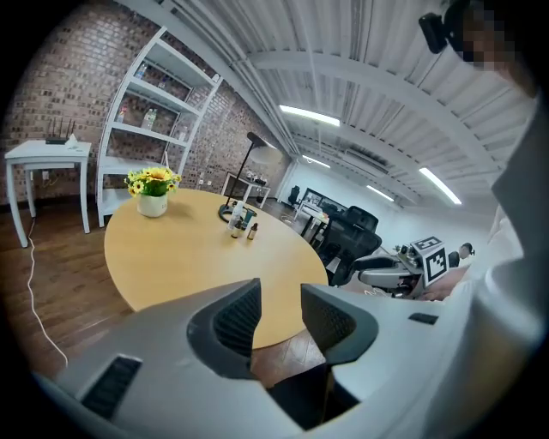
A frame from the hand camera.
Input: Depth estimate for the spot at (302, 327), please. Report lengths in cm. Answer in a sentence.
Output: Its depth is about 27.2 centimetres.
Input: Of the two, the spot at (161, 232) and the spot at (272, 330), which is closest to the camera? Answer in a sentence.
Output: The spot at (272, 330) is closest.
Input: Given 50 centimetres, is the spot at (358, 211) nearer the camera than that?
Output: no
